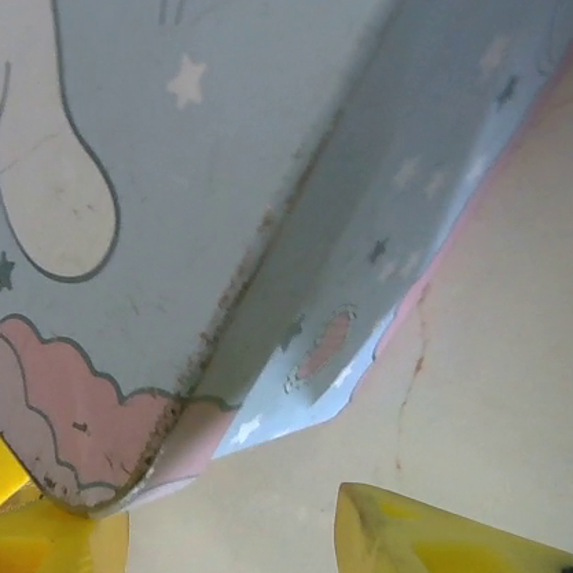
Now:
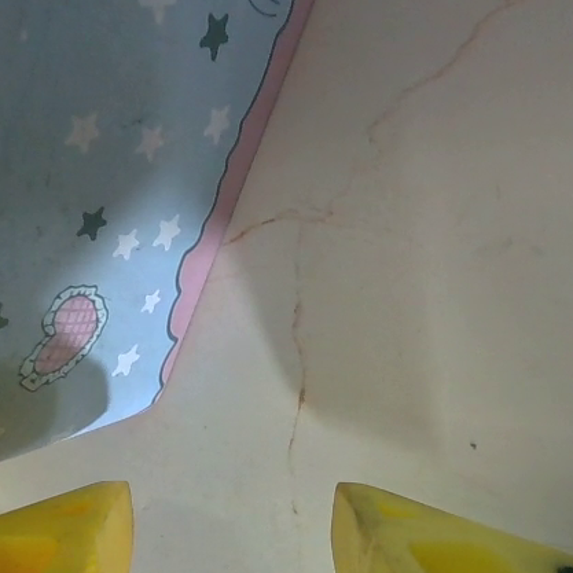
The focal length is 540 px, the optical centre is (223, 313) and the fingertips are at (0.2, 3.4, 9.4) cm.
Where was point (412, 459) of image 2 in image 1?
[518, 431]
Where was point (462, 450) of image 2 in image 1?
[568, 426]
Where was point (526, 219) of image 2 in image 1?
out of view
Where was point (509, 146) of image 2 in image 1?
out of view
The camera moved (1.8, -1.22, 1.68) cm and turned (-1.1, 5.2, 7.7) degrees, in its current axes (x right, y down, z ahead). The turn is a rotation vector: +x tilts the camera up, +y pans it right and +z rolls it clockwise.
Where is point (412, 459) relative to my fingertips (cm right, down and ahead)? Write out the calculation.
Match in image 1: (518, 431)
Lens distortion: small
Corrected for the turn = (518, 431) rotated by (1.1, -5.2, -7.7) degrees = (468, 380)
Parallax in y = 380 − 459 = -79 px
Pixels from centre = 380 − 313 = 67 px
Depth = (focal length × move down − pixels from centre × move ahead) ÷ parallax = (540 × (-1.22) − 67 × 1.68) ÷ (-79) = (-658.8 − 112.56) ÷ (-79) = -771.36 ÷ (-79) = 9.8 cm
Right of the camera = (x − centre x) × depth ÷ focal length = (412 − 223) × 9.8 ÷ 540 = 3.4 cm
Down from the camera = (y − centre y) × depth ÷ focal length = (459 − 313) × 9.8 ÷ 540 = 2.6 cm
Offset = (right, down, depth) − fingertips = (3.4, 2.6, 9.8) − (0.2, 3.4, 9.4) = (3.2, -0.8, 0.4) cm
Between the fingers? maybe
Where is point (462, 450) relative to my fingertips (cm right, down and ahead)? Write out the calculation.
Match in image 1: (568, 426)
Lens distortion: small
Corrected for the turn = (568, 426) rotated by (1.1, -5.2, -7.7) degrees = (512, 368)
Parallax in y = 368 − 450 = -82 px
Pixels from centre = 368 − 313 = 55 px
Depth = (focal length × move down − pixels from centre × move ahead) ÷ parallax = (540 × (-1.22) − 55 × 1.68) ÷ (-82) = (-658.8 − 92.4) ÷ (-82) = -751.2 ÷ (-82) = 9.2 cm
Right of the camera = (x − centre x) × depth ÷ focal length = (462 − 223) × 9.2 ÷ 540 = 4.1 cm
Down from the camera = (y − centre y) × depth ÷ focal length = (450 − 313) × 9.2 ÷ 540 = 2.3 cm
Offset = (right, down, depth) − fingertips = (4.1, 2.3, 9.2) − (0.2, 3.4, 9.4) = (3.9, -1.1, -0.2) cm
Between the fingers? maybe
